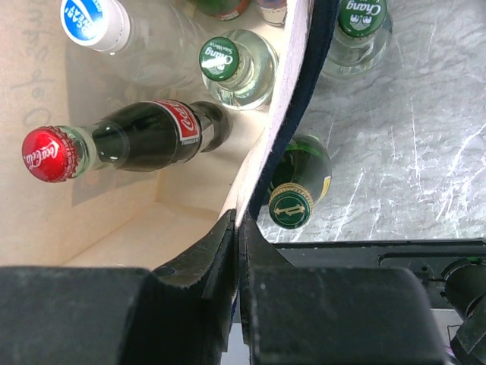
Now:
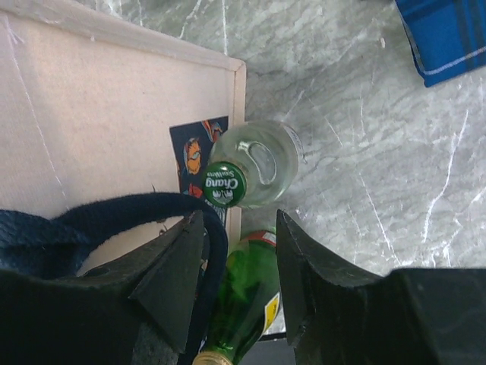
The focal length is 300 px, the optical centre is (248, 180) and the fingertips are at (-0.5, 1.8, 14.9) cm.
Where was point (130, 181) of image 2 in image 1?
out of view
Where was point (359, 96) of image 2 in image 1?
[434, 21]
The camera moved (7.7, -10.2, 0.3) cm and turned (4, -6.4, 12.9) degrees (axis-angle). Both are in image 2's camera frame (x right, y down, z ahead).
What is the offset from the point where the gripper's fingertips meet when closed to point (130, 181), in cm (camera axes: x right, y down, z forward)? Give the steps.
In image 1: out of view, so can't triangulate
Depth by eye: about 13.9 cm
Right of the camera = (x - centre x) * depth / focal length = (130 - 248) * 13.9 / 300 = -5.5 cm
Down from the camera = (y - centre y) * depth / focal length = (181 - 180) * 13.9 / 300 = 0.0 cm
From the fingertips = (right, down, depth) - fingertips = (-5.5, 0.0, 13.9) - (-0.5, 1.8, 14.9) = (-5.0, -1.8, -1.0) cm
If I closed now, would that point be between the fingertips? no
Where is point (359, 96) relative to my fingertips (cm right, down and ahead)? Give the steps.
In image 1: (434, 21)
Lens distortion: small
Corrected for the turn = (434, 21) rotated by (-4, 6.4, -12.9) degrees = (434, -5)
Shift in y = -5 - 96 = -101 px
Pixels from centre = -5 - 180 = -185 px
Depth = (focal length * move down - pixels from centre * move ahead) / shift = (300 * (-10.2) - (-185) * 0.3) / (-101) = (-3060 - (-55.5)) / (-101) = -3004.5 / (-101) = 29.7 cm
Right of the camera = (x - centre x) * depth / focal length = (359 - 248) * 29.7 / 300 = 11.0 cm
Down from the camera = (y - centre y) * depth / focal length = (96 - 180) * 29.7 / 300 = -8.3 cm
From the fingertips = (right, down, depth) - fingertips = (11.0, -8.3, 29.7) - (-0.5, 1.8, 14.9) = (11.5, -10.1, 14.8) cm
If I closed now, would that point be between the fingertips? no
